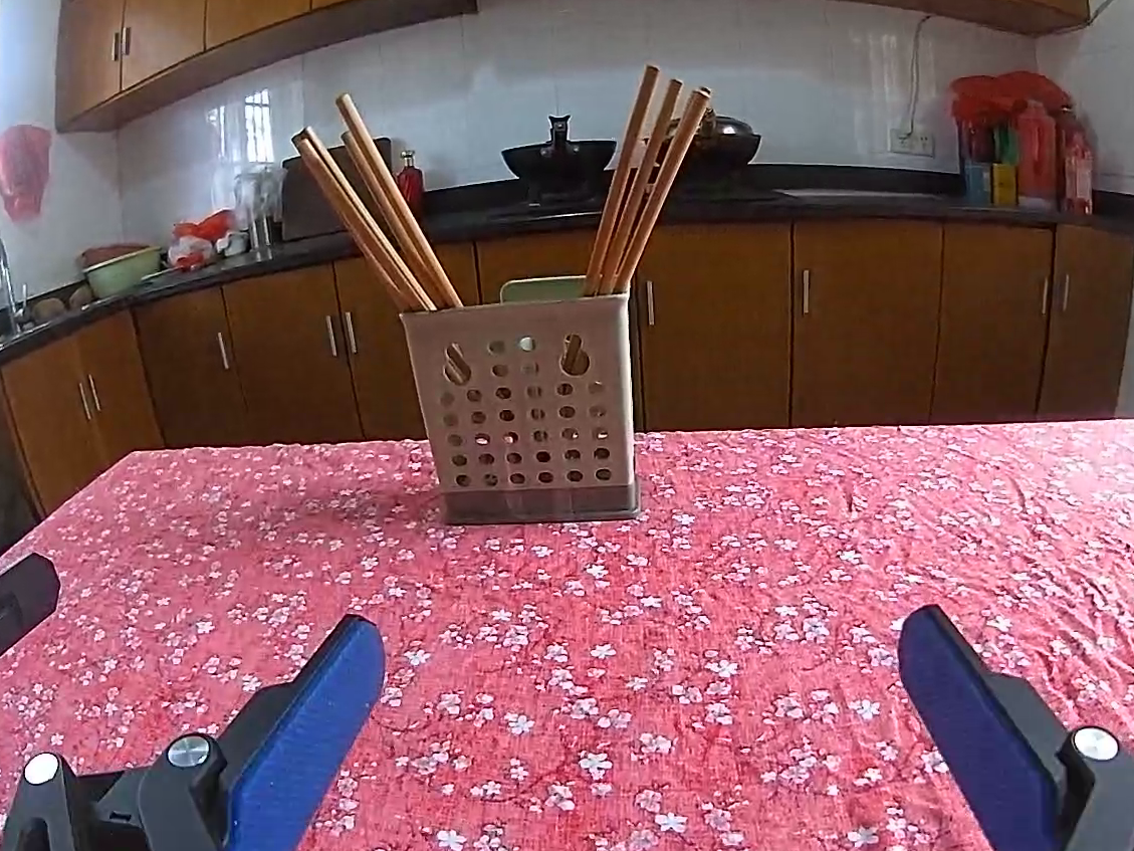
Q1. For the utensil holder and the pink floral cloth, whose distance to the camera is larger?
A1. The utensil holder.

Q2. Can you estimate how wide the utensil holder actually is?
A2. 12.9 cm.

